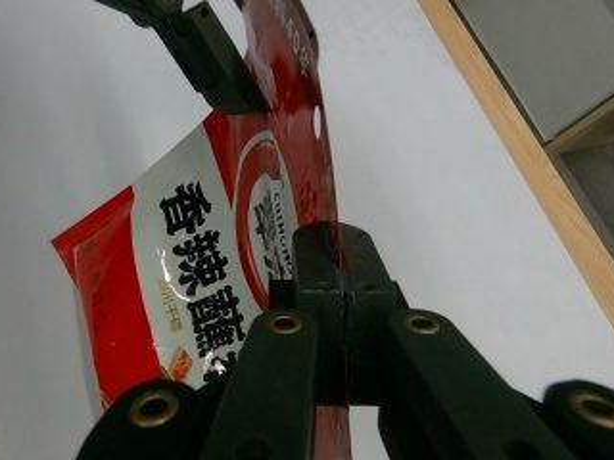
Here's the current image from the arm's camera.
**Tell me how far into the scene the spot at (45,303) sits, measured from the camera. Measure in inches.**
About 9.0 in from the camera.

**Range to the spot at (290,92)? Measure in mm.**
Approximately 107 mm.

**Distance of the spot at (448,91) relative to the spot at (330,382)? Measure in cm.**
That's roughly 42.8 cm.

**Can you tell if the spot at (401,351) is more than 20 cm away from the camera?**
no

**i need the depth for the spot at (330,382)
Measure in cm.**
The spot at (330,382) sits about 7.9 cm away.

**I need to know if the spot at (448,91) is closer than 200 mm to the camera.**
no

